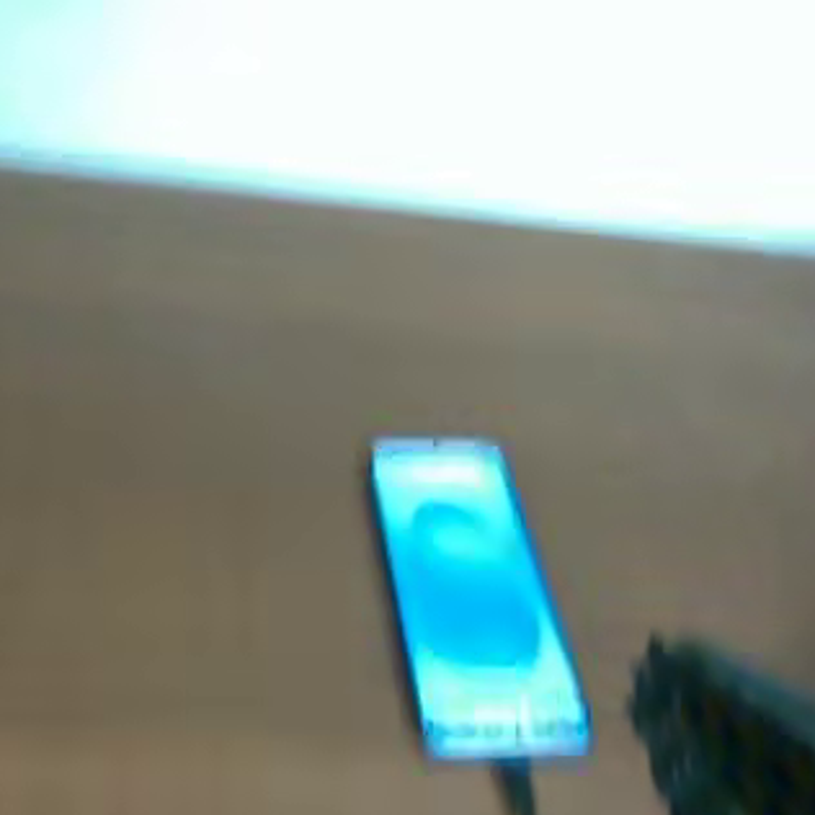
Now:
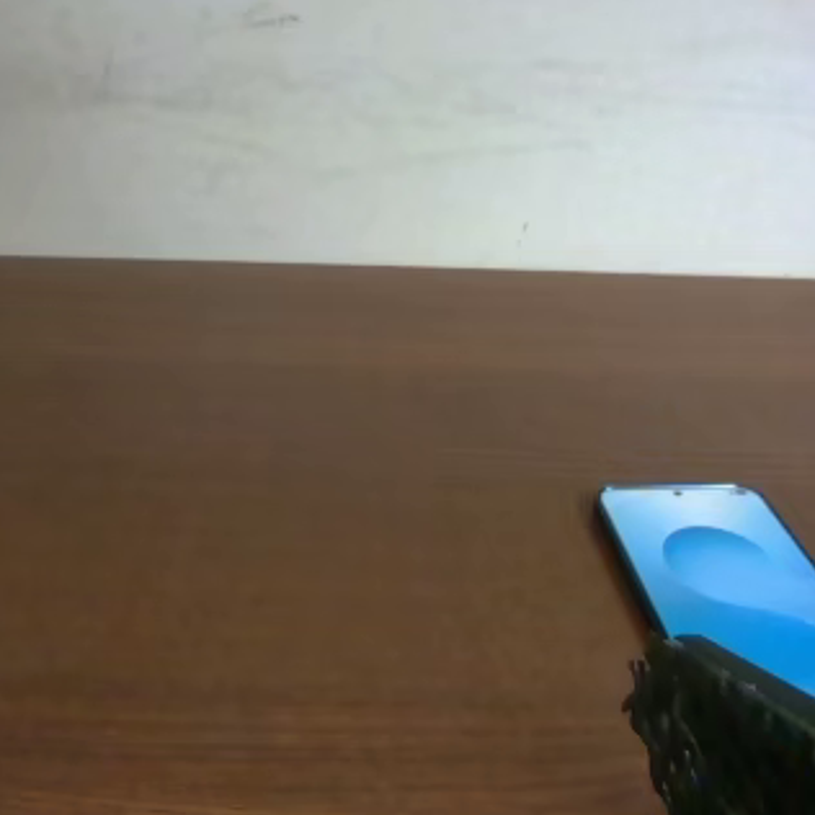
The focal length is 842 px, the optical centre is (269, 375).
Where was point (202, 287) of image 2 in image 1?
[39, 173]
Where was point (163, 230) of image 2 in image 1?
[0, 104]
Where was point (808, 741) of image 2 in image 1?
on the gripper
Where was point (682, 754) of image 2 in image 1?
on the gripper
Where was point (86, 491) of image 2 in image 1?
out of view
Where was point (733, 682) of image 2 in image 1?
on the gripper
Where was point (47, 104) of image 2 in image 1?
out of view
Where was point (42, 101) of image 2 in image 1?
out of view
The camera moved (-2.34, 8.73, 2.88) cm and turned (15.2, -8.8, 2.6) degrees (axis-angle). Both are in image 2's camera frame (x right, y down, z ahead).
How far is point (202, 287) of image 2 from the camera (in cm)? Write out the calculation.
Match in image 1: (39, 173)
Lens distortion: small
With the camera's turn undone = (39, 173) rotated by (-15.2, 8.8, -2.6) degrees = (175, 410)
Parallax in y = 410 - 287 = 123 px
Pixels from centre = 410 - 375 = 35 px
Depth = (focal length * move down - pixels from centre * move ahead) / parallax = (842 * 8.73 - 35 * 2.88) / 123 = (7350.66 - 100.8) / 123 = 7249.86 / 123 = 58.9 cm
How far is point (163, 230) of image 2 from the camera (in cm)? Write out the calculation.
Match in image 1: (0, 104)
Lens distortion: small
With the camera's turn undone = (0, 104) rotated by (-15.2, 8.8, -2.6) degrees = (140, 350)
Parallax in y = 350 - 230 = 120 px
Pixels from centre = 350 - 375 = -25 px
Depth = (focal length * move down - pixels from centre * move ahead) / parallax = (842 * 8.73 - (-25) * 2.88) / 120 = (7350.66 - (-72)) / 120 = 7422.66 / 120 = 61.9 cm
